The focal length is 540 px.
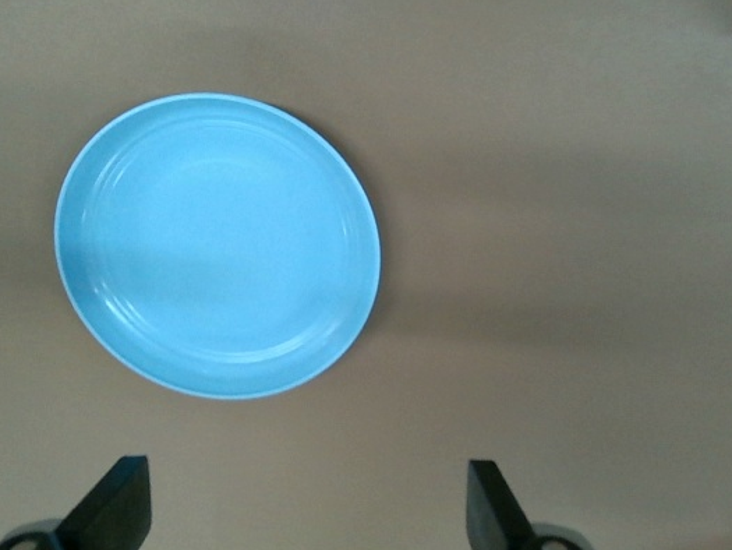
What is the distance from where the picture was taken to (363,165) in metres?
0.331

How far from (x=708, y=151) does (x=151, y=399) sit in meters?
0.407

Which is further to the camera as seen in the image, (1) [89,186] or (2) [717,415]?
(2) [717,415]

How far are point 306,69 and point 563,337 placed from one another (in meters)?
0.246

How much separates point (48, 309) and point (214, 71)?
19.9 cm

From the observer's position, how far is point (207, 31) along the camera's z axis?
301 millimetres

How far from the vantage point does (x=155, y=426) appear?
399 mm

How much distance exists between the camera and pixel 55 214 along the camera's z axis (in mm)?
317

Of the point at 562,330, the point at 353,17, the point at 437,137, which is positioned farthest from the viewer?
the point at 562,330

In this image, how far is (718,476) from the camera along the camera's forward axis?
428mm

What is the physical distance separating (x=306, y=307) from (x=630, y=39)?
0.821 ft

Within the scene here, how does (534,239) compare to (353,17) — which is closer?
(353,17)

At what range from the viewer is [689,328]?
378mm

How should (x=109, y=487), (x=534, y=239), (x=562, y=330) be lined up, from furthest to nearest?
(x=562, y=330), (x=534, y=239), (x=109, y=487)

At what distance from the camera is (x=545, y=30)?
0.305m

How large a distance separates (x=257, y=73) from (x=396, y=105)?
0.083 metres

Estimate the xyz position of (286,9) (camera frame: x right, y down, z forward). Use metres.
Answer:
(-0.044, -0.148, 0.298)

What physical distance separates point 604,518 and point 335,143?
0.369 metres

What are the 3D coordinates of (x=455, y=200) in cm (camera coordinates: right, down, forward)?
(5.6, -4.7, 34.0)

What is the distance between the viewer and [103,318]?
0.348 meters

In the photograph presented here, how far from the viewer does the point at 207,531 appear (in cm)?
43.9

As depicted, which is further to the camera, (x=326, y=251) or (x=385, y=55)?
(x=326, y=251)

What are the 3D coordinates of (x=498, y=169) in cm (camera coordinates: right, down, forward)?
(8.1, -6.5, 33.4)
